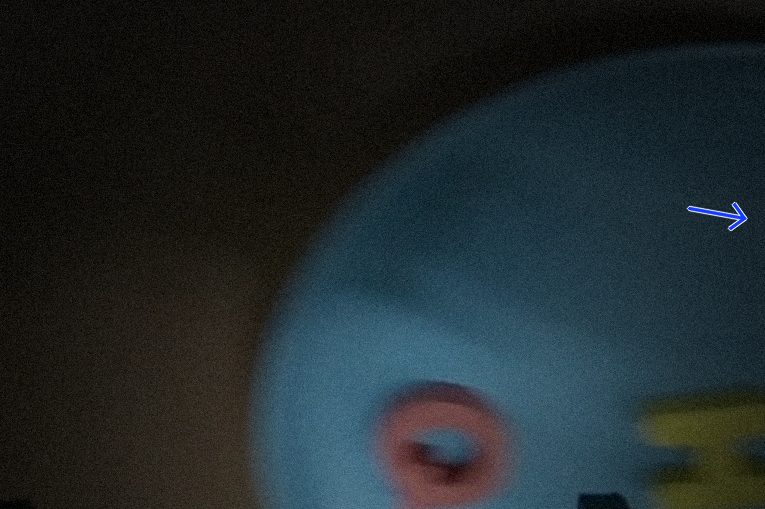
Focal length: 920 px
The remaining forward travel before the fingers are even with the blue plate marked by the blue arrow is 0.046 meters.
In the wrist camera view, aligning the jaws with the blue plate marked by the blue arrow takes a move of 0.095 meters to the right and 0.045 meters up.
